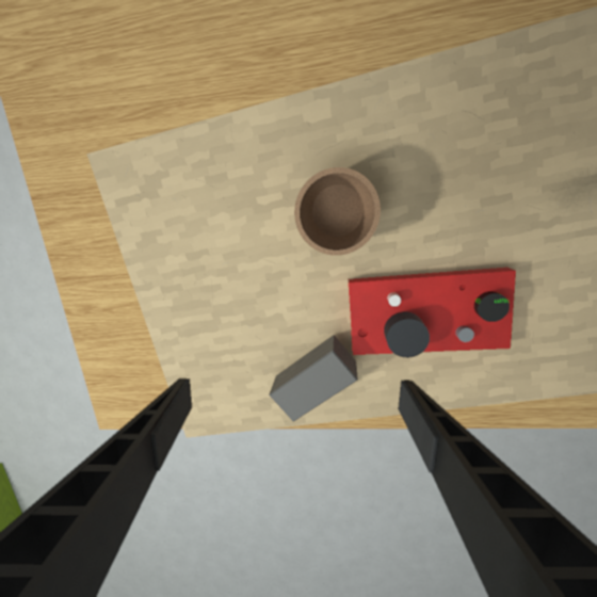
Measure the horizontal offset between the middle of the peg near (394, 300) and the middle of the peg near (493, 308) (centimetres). 9
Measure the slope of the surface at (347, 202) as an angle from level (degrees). 0
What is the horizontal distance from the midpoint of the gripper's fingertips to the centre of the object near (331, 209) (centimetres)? 8
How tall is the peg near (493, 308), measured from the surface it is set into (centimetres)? 1
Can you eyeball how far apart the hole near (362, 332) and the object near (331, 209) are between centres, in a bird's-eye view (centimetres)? 13
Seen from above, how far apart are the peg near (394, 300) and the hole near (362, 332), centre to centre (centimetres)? 5
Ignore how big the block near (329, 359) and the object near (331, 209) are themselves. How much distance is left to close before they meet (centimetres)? 10
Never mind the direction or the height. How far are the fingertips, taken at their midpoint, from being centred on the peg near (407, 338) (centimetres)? 10
